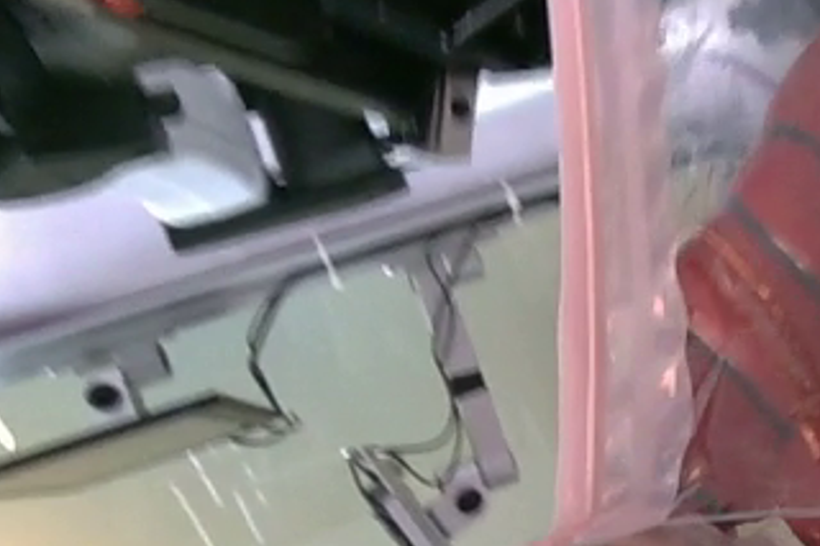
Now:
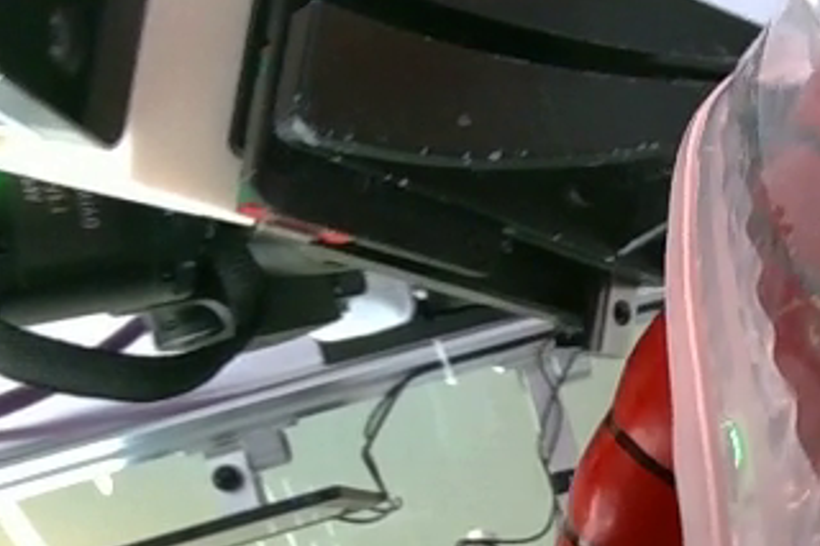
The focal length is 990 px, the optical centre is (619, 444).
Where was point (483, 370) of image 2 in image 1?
[370, 273]
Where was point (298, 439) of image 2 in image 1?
[177, 352]
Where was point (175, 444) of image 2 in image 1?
[43, 362]
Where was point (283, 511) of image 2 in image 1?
[158, 422]
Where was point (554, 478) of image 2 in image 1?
[452, 382]
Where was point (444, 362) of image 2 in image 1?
[327, 265]
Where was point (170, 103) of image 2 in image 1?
out of view
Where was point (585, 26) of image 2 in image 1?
out of view
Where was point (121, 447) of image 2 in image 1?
out of view
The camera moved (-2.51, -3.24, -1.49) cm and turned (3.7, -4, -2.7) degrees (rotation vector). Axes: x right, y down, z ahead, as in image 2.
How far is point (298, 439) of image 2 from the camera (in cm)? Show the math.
Same point in image 1: (177, 352)
Lens distortion: small
Without the rotation = (177, 352) rotated by (-3.7, 4, 2.7) degrees = (262, 399)
Shift in y = 399 - 439 = -40 px
Pixels from centre = 399 - 444 = -45 px
Depth = (focal length * move down - pixels from centre * move ahead) / shift = (990 * (-3.24) - (-45) * (-1.49)) / (-40) = (-3207.6 - 67.05) / (-40) = -3274.65 / (-40) = 81.9 cm
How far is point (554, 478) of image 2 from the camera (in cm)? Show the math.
Same point in image 1: (452, 382)
Lens distortion: small
Without the rotation = (452, 382) rotated by (-3.7, 4, 2.7) degrees = (524, 440)
Shift in y = 440 - 478 = -38 px
Pixels from centre = 440 - 444 = -4 px
Depth = (focal length * move down - pixels from centre * move ahead) / shift = (990 * (-3.24) - (-4) * (-1.49)) / (-38) = (-3207.6 - 5.96) / (-38) = -3213.56 / (-38) = 84.6 cm
